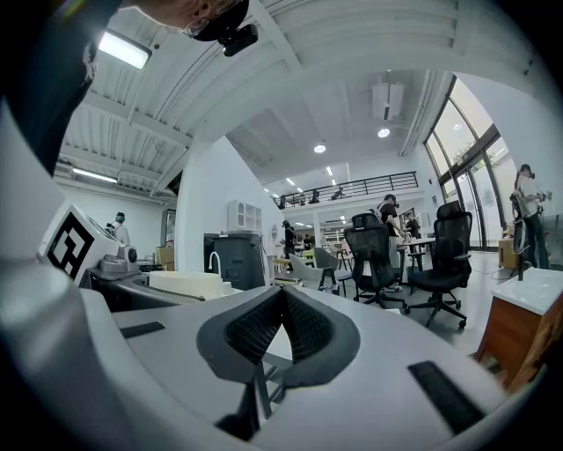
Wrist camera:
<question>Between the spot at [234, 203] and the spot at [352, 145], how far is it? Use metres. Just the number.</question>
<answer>5.95</answer>
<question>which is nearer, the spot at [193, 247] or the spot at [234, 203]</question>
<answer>spot at [193, 247]</answer>
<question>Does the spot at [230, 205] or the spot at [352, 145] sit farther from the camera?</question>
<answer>spot at [352, 145]</answer>
